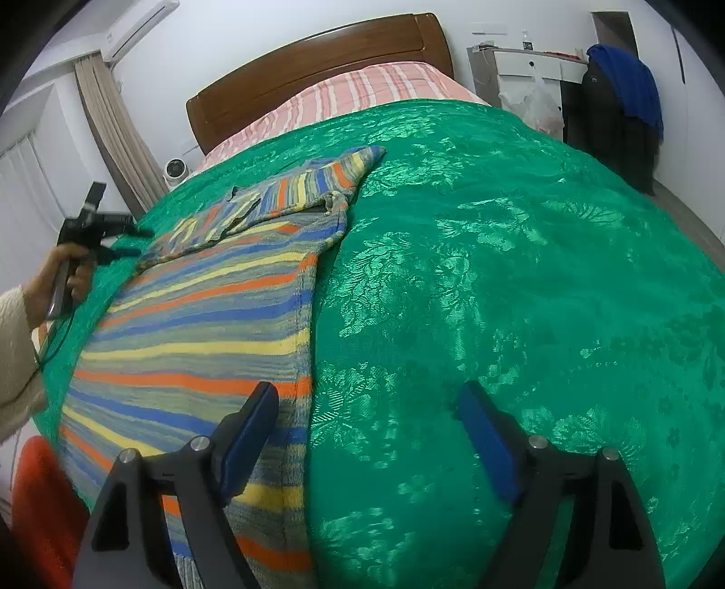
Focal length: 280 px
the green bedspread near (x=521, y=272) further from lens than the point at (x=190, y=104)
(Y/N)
N
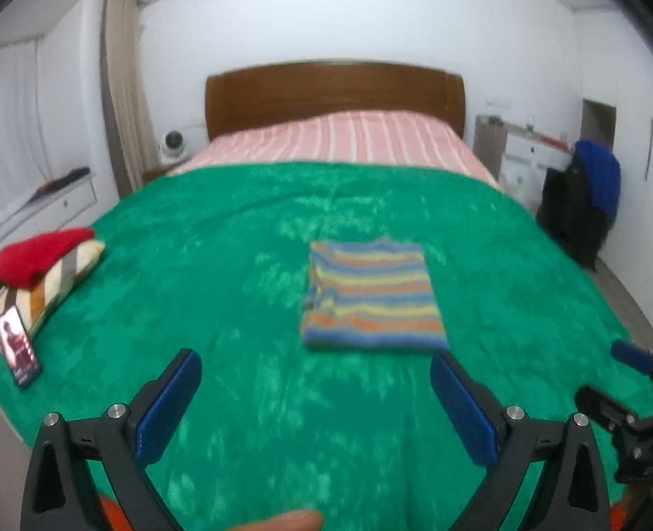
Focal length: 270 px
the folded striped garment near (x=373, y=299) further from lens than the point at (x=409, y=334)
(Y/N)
Y
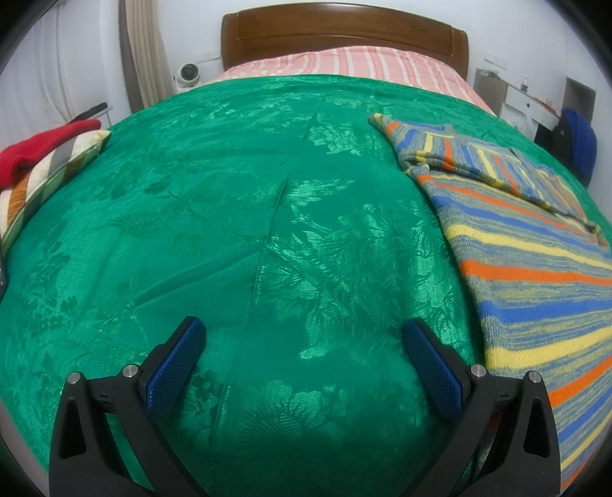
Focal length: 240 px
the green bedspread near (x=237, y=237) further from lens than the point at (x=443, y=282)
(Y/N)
Y
